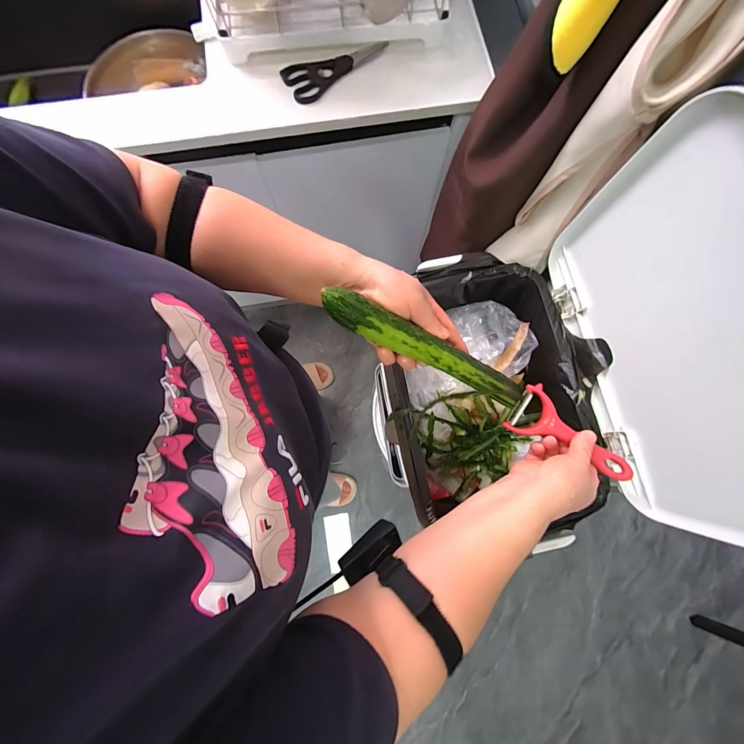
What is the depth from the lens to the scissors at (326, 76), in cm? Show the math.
Edge pixels: (279, 74), (388, 45)
Actual size across the line of sight ≈ 20.1 cm
Size in the image = √((388 − 279)² + (74 − 45)²) = 113 px
Focal length ≈ 330 px
Distance from the camera = focal length × actual size ÷ size in the image = 330 × 20.1 ÷ 113 = 58.7 cm
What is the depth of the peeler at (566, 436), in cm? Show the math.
Edge pixels: (526, 385), (631, 479)
Actual size across the line of sight ≈ 16.6 cm
Size in the image = √((631 − 526)² + (479 − 385)²) = 141 px
Distance from the camera = focal length × actual size ÷ size in the image = 330 × 16.6 ÷ 141 = 38.9 cm
